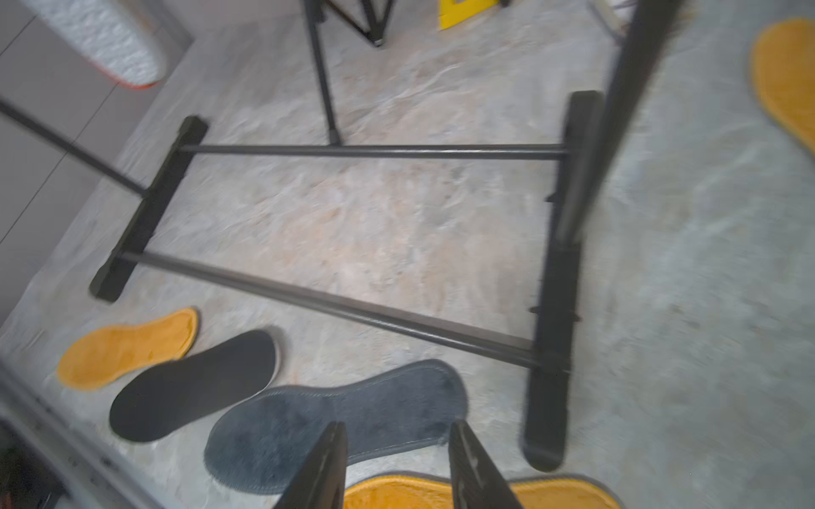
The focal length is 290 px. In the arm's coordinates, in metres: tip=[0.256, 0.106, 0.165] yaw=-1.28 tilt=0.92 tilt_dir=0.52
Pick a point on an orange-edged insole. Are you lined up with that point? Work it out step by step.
Orange-edged insole: at (389, 492)
Going straight down, the gripper lands at: (453, 419)
Offset right in the image ≈ -0.054 m
Offset up in the image ≈ -0.049 m
Image right, in the arm's axes = (cos(yaw), sin(yaw)) = (cos(-1.28), sin(-1.28)) = (0.287, -0.958)
Image up, in the arm's axes = (-sin(yaw), cos(yaw)) = (0.958, 0.287)
Move = offset right * image right + offset up * image up = -0.054 * (0.287, -0.958) + (-0.049) * (0.958, 0.287) = (-0.062, 0.038) m
Goal = tip + move = (0.256, 0.106) + (-0.062, 0.038) = (0.194, 0.144) m
Distance to move = sqrt((-0.062)^2 + 0.038^2) = 0.073 m
Lined up (within 0.02 m)? 0.073 >= 0.02, so no
